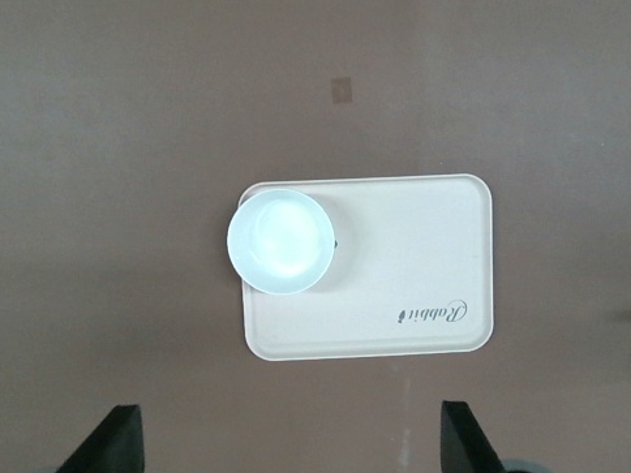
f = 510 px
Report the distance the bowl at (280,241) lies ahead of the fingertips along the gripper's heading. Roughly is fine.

Close to 43 cm.

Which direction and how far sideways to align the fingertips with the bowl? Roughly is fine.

My estimate is 4 cm to the left.

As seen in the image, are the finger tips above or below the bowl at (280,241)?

In the image, the finger tips are below the bowl at (280,241).

